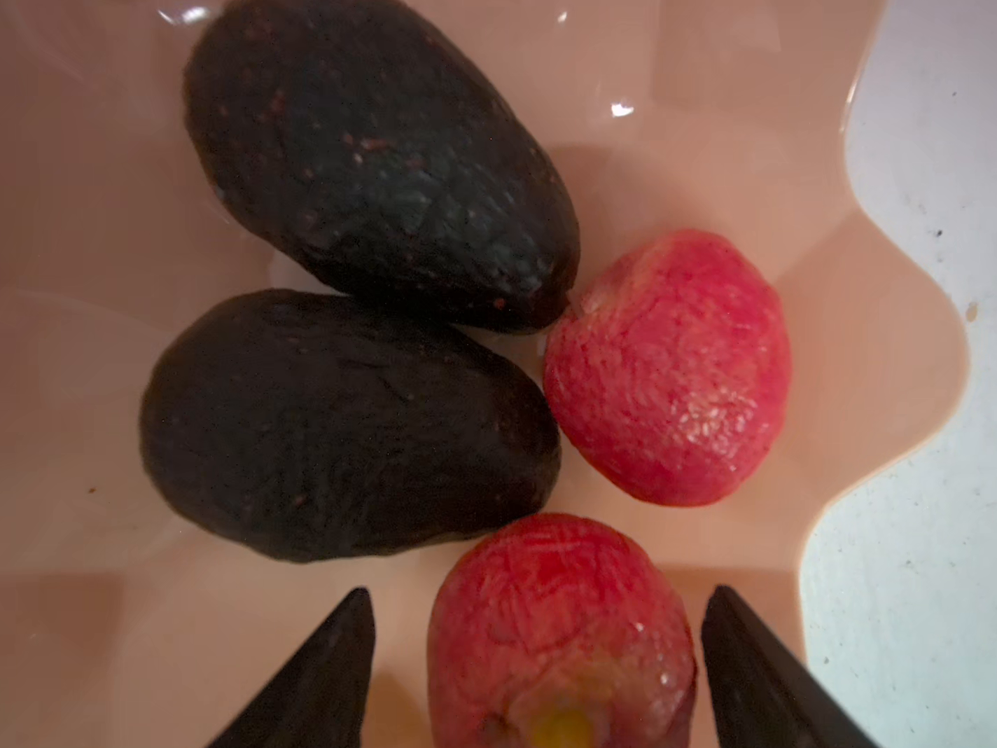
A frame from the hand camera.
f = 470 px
**Which is in closer range of the fingertips, the red apple at column 561, row 649 or the fruit bowl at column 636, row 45?**
The red apple

**Move the jaws to point at the dark avocado at column 370, row 156: how far each way?**
Left: 3.1 centimeters, up: 7.8 centimeters

**Along the approach axis only, how far from the fingertips to the dark avocado at column 370, row 156?**
3.7 centimeters

